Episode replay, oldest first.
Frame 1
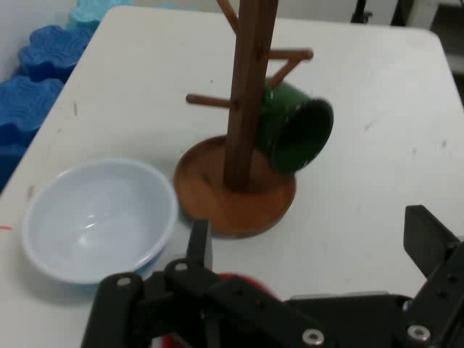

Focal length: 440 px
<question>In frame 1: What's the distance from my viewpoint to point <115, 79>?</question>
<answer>About 66.1 cm.</answer>
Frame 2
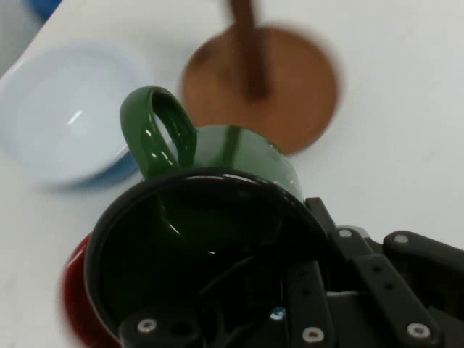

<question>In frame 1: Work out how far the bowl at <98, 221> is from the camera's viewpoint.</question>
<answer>That's 46.5 cm.</answer>
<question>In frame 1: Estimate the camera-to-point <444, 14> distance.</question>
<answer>The depth is 174.4 cm.</answer>
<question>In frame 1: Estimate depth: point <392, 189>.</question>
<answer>It's roughly 55.5 cm from the lens.</answer>
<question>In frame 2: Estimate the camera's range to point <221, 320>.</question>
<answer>Close to 12.2 cm.</answer>
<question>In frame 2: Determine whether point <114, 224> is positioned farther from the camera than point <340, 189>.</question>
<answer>No</answer>
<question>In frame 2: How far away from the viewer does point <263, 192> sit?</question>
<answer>I'd estimate 14.2 cm.</answer>
